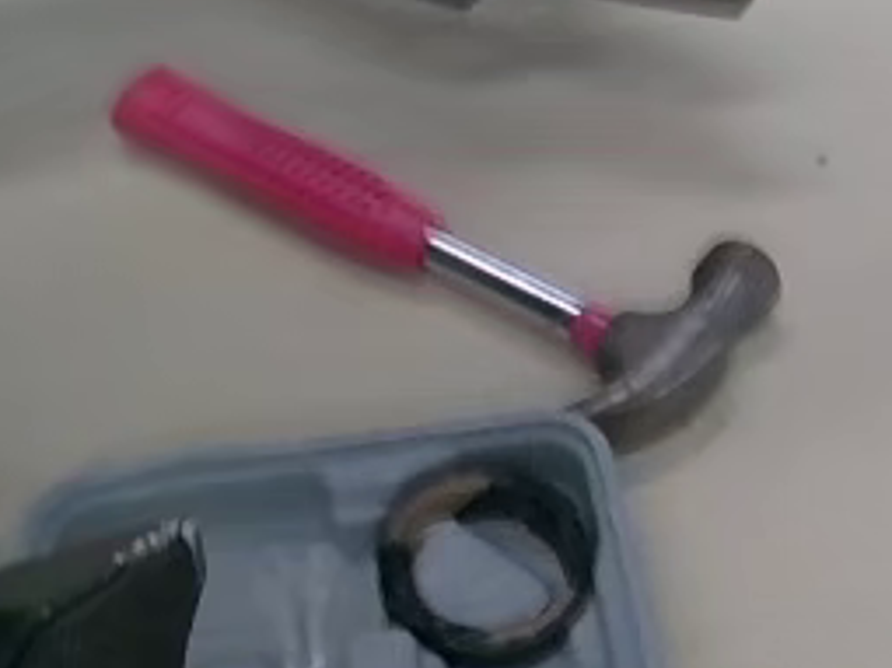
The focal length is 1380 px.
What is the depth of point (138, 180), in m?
0.363
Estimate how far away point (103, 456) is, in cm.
31.0
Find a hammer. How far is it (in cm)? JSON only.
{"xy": [662, 358], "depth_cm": 30.2}
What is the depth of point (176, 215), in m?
0.355
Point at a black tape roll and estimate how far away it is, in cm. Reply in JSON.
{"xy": [463, 494], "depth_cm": 28.3}
